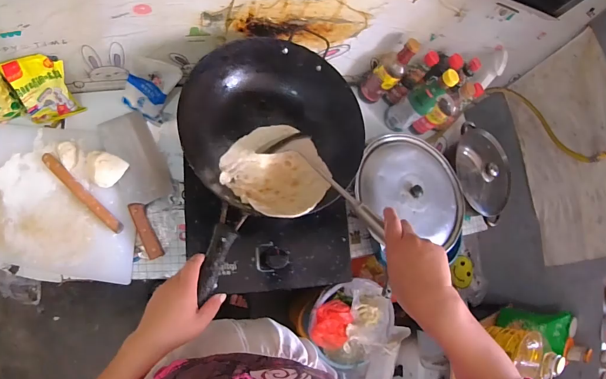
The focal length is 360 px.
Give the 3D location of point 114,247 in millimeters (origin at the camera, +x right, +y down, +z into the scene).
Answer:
(-366, 120, 640)

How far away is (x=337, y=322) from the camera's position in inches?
39.45

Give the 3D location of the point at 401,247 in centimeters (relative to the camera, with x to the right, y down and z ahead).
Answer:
(11.4, 6.5, 40.0)

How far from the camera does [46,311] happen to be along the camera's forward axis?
1078 millimetres

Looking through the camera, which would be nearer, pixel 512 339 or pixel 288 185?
pixel 288 185

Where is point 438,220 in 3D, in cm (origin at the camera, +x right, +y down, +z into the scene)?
(30.9, 7.1, 77.5)

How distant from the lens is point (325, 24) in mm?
654

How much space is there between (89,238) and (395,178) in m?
0.65

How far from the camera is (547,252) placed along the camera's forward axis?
0.97 meters

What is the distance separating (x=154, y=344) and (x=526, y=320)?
3.555 ft

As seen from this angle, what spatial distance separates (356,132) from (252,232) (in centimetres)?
27.5

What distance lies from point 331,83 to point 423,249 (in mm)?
374

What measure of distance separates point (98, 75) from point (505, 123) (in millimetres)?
1203

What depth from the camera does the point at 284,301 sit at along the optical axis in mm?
1380

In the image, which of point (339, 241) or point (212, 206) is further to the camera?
point (339, 241)

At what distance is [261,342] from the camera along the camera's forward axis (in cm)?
45.5

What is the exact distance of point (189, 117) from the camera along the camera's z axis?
545 millimetres

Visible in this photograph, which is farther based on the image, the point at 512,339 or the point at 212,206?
the point at 512,339

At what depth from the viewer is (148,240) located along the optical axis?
2.138 feet

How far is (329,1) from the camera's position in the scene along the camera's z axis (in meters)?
0.59

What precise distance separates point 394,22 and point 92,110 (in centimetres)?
68.9
